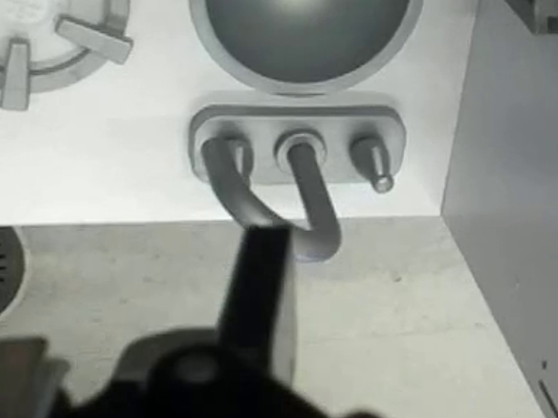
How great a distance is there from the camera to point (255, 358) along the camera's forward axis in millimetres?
124

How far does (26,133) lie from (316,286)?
26.86 inches

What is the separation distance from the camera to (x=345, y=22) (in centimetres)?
71.2

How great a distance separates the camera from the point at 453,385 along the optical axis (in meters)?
1.489

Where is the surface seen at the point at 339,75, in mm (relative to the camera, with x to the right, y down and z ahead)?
(41, -91, 712)

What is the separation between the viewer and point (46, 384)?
0.377ft

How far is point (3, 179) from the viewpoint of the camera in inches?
29.55

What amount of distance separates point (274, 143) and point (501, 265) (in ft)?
0.585

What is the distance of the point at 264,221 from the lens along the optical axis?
0.590 meters

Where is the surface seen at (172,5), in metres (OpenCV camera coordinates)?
(-0.069, -0.135, 0.701)

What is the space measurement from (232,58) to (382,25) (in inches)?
4.08

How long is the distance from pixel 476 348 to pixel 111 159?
838 millimetres

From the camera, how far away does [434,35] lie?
2.296 ft

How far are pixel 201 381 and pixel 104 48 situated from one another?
594 mm

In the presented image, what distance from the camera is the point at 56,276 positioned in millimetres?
1327

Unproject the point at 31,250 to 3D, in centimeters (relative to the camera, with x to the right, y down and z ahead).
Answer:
(-29.0, 4.7, 130.2)

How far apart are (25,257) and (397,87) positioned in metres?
0.705

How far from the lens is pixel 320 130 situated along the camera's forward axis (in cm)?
71.7
